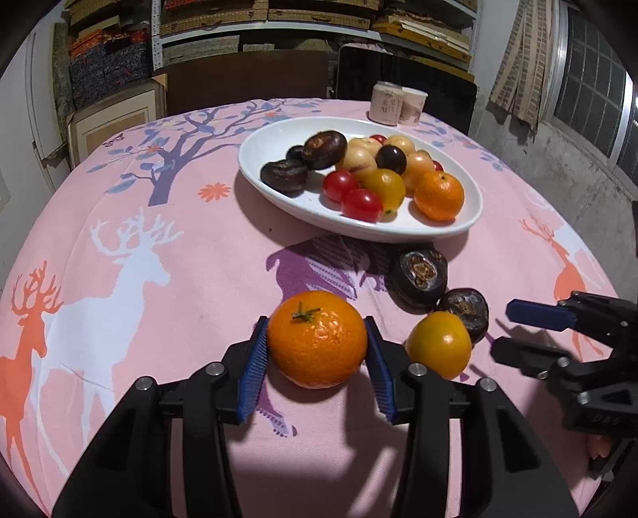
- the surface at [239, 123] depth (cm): 36.5
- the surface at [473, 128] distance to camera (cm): 129.9
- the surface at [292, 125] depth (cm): 28.1
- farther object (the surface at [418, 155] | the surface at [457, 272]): surface at [418, 155]
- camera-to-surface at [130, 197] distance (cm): 20.7
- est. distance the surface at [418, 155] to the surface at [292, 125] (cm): 16.6
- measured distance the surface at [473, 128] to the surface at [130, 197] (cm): 195.1
